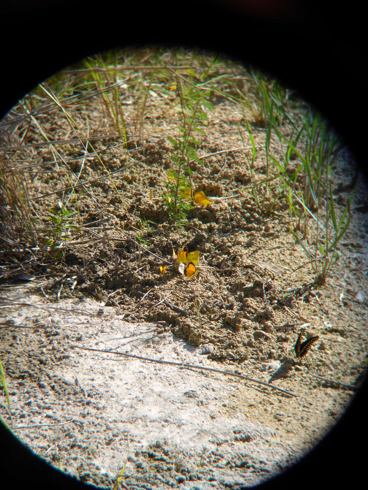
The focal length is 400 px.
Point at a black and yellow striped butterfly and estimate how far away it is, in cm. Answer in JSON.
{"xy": [303, 345], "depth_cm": 67.4}
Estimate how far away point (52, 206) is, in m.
0.945
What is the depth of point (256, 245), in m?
0.855
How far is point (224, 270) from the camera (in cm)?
82.4
